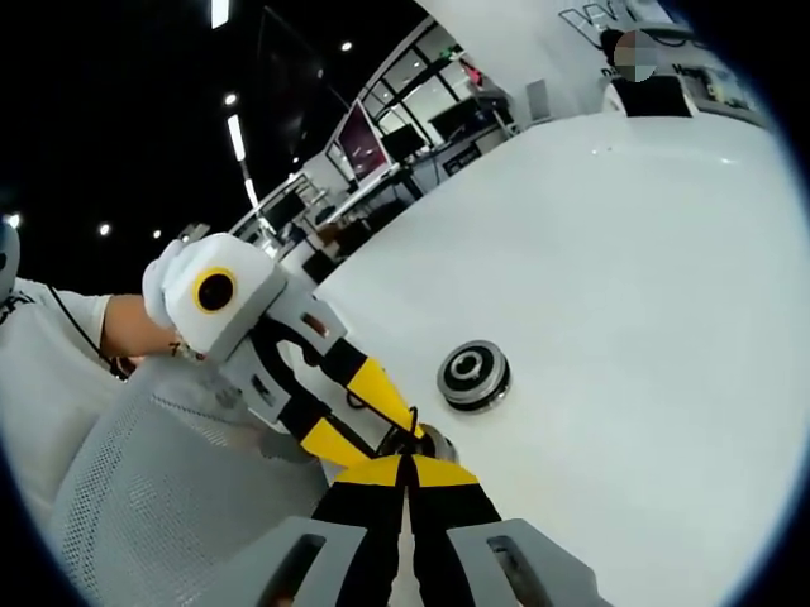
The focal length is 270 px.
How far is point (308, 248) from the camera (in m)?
3.45
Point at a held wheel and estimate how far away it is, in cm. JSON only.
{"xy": [434, 445], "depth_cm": 12.6}
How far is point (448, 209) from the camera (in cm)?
46.2
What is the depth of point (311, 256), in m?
3.47
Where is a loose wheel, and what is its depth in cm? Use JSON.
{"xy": [475, 373], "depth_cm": 14.1}
